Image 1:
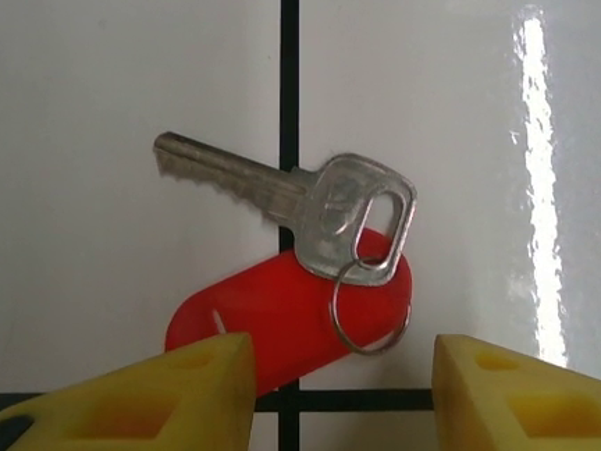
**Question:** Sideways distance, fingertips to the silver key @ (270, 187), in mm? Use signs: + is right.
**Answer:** -15

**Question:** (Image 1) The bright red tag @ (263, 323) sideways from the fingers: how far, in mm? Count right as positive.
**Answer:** -15

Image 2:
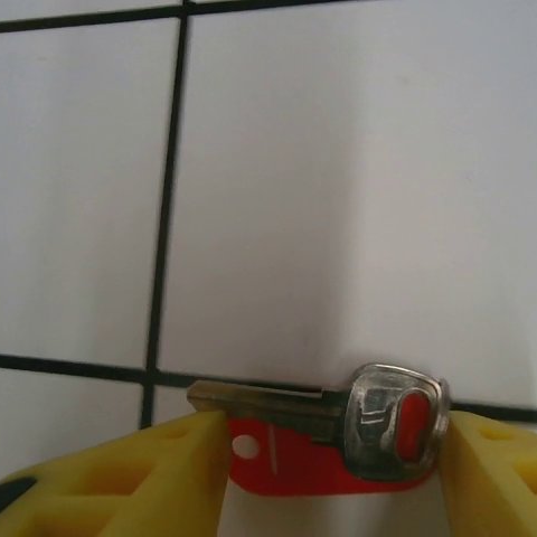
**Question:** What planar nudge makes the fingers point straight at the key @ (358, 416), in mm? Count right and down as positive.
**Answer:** [5, -3]

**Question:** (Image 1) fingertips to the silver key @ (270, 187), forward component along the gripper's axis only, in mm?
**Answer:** 27

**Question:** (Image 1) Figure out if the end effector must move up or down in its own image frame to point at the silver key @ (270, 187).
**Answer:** up

